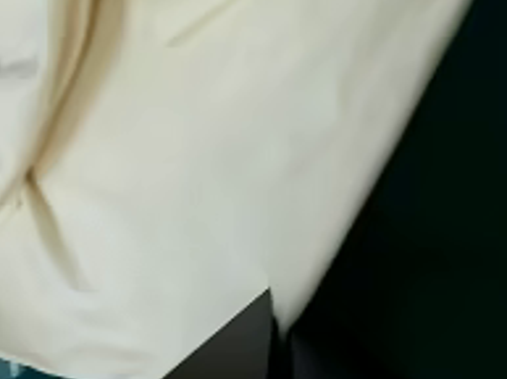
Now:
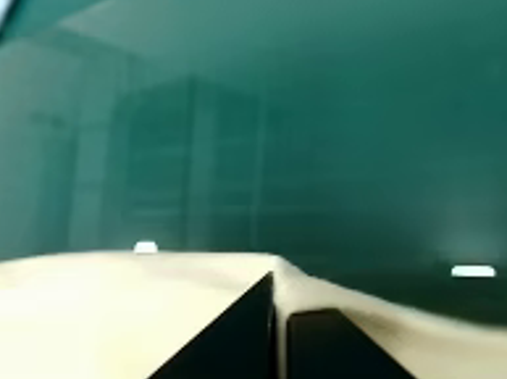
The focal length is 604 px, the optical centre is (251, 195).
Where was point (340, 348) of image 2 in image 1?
on the gripper
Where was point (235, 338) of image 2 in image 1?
on the gripper
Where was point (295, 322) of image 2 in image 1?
on the gripper
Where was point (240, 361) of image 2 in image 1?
on the gripper
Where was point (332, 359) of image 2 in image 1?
on the gripper
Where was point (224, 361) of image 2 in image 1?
on the gripper
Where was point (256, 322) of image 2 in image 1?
on the gripper
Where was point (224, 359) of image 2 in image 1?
on the gripper
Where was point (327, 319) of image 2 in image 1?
on the gripper
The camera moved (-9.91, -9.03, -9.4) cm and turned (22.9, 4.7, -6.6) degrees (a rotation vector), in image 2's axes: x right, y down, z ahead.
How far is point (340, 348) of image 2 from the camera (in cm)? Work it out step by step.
In image 1: it moves with the camera, so can't triangulate
Depth by eye ≈ 11.8 cm
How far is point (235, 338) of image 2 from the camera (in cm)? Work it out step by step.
In image 1: it moves with the camera, so can't triangulate
Depth by eye ≈ 12.4 cm
